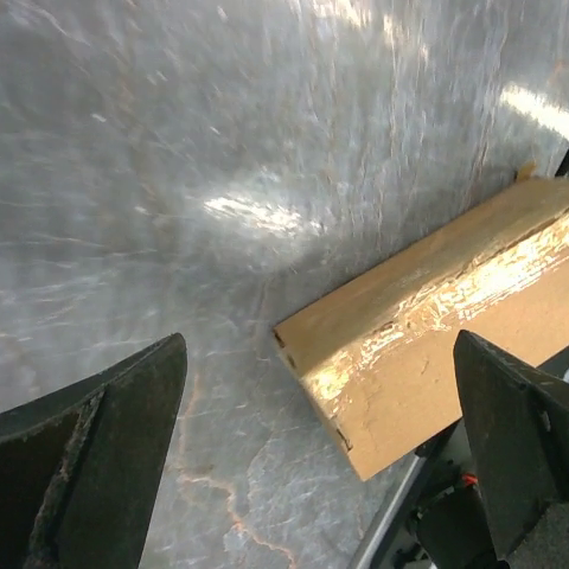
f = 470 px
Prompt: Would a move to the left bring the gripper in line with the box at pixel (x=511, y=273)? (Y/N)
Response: N.

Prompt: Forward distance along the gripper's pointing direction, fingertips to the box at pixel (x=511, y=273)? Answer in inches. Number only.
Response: 3

